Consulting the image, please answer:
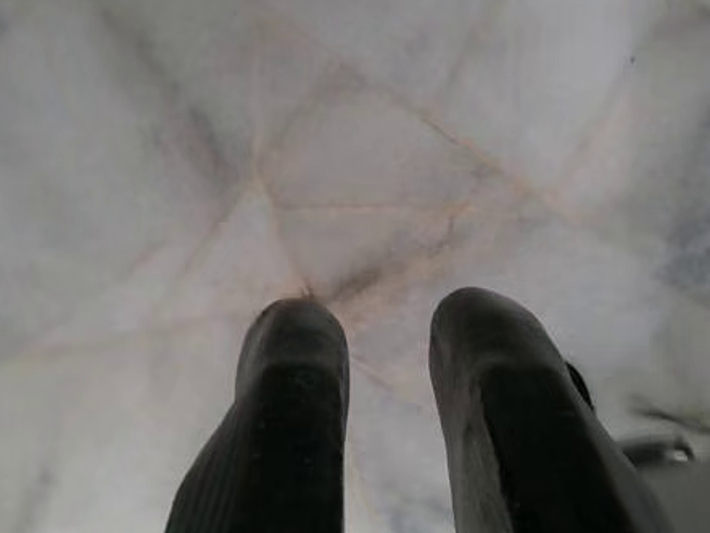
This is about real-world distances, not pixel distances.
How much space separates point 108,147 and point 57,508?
379 millimetres

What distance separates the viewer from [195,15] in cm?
69.0

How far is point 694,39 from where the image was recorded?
0.671 meters

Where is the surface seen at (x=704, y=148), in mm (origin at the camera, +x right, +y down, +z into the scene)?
(347, -117, 658)

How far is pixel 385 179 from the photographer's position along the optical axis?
0.666 m

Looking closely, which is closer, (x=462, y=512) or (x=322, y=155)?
(x=462, y=512)

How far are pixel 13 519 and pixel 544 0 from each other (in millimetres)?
767

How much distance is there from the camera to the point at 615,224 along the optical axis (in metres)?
0.653

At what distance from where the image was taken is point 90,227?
2.215 ft

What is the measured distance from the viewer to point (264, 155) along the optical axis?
0.674m

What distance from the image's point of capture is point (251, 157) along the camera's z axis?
67.4 cm

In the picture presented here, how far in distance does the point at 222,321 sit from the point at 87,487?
0.730 ft

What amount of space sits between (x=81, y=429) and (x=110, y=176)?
0.867 feet

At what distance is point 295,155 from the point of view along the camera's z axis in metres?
0.672

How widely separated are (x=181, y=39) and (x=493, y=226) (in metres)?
0.377

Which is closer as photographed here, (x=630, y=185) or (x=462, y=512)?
(x=462, y=512)

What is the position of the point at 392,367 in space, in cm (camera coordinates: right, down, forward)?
(3.6, 10.1, 64.7)

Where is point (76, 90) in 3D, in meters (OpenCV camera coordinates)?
(-0.295, -0.185, 0.689)

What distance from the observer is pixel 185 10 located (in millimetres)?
691

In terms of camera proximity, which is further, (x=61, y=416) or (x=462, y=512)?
(x=61, y=416)

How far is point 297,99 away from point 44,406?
0.413 metres
